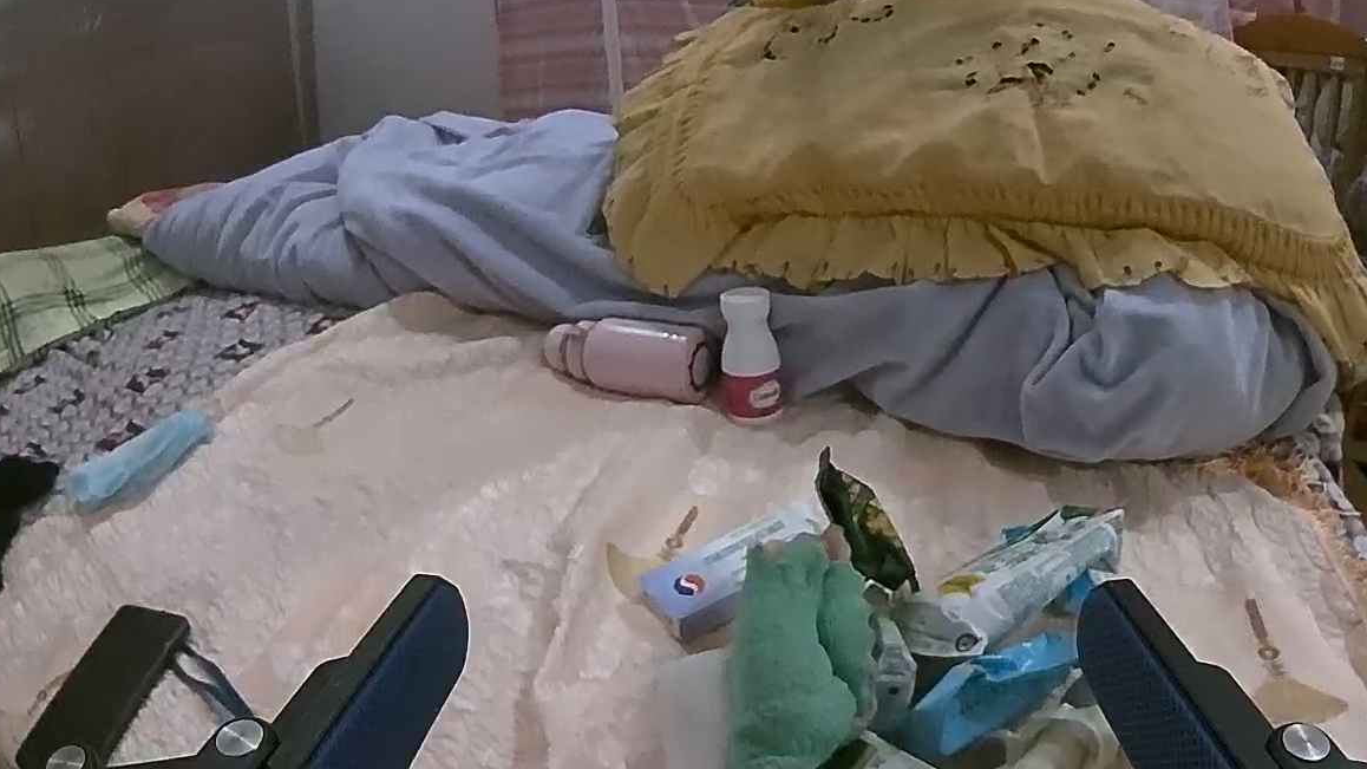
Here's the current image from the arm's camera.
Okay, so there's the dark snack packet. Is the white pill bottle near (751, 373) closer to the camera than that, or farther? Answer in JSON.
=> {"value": "farther"}
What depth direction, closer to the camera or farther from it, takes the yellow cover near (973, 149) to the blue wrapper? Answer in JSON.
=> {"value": "closer"}
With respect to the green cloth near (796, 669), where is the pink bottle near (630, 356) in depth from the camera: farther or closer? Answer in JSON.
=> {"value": "farther"}
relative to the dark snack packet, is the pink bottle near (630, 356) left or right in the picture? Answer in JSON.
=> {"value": "left"}
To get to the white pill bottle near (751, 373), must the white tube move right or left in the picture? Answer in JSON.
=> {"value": "left"}
